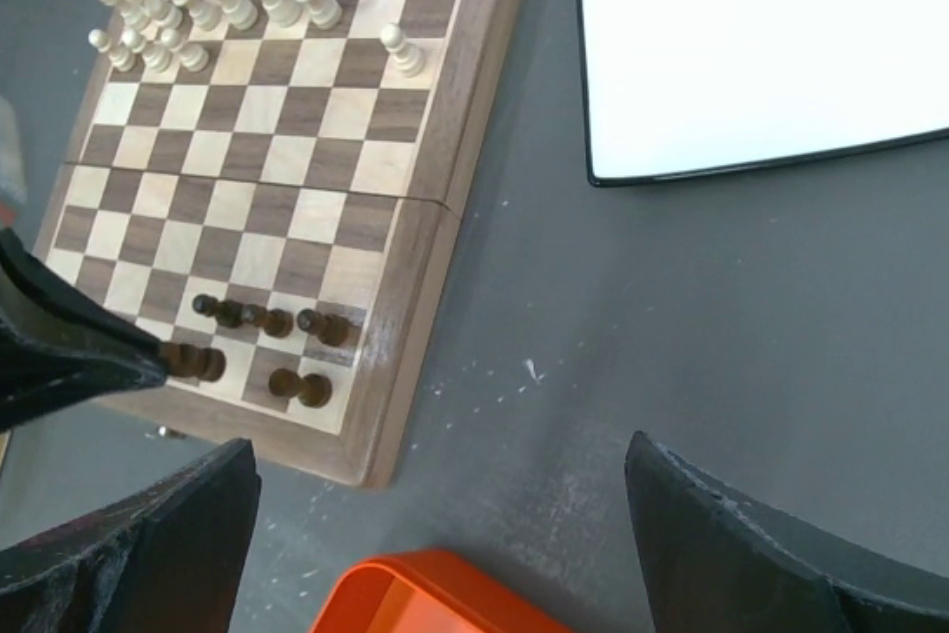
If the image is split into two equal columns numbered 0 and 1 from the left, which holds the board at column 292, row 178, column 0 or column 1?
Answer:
column 0
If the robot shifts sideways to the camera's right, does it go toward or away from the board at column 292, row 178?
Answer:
away from
